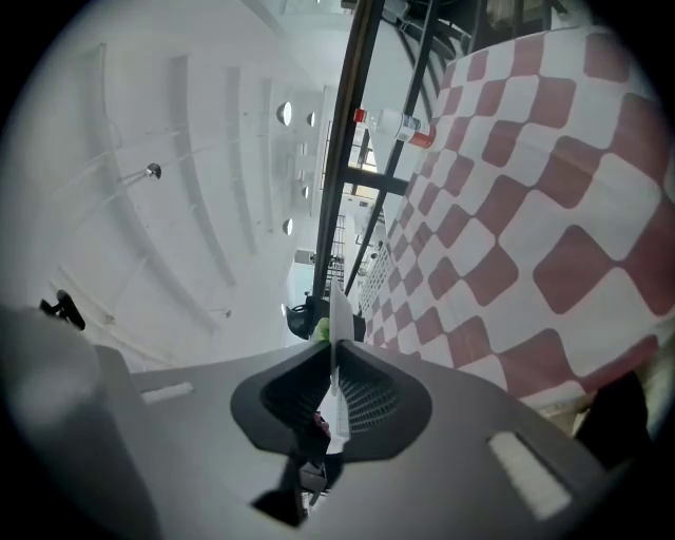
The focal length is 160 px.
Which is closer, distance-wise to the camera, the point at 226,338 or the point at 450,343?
the point at 450,343

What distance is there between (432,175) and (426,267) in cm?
25.6

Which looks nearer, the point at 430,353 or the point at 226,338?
the point at 430,353

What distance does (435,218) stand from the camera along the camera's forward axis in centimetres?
35.7

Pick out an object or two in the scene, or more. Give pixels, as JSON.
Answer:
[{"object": "plate", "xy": [335, 322]}, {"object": "red cap", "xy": [361, 116]}]

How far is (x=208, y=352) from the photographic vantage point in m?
3.05

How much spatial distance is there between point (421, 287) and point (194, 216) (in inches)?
161.49

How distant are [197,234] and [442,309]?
165.49 inches

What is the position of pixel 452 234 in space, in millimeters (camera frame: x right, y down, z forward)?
(241, -68, 293)

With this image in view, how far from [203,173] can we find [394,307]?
4240 mm

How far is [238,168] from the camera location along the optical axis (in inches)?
137.04

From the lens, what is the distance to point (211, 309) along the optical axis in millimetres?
3287

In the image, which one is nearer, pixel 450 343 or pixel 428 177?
pixel 450 343

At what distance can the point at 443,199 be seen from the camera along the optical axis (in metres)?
0.33

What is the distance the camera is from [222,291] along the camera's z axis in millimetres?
3658

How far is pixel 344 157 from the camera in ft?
1.72

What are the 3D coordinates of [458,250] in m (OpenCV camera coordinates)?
(0.238, -0.033, 0.274)

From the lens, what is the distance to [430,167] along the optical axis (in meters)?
0.38
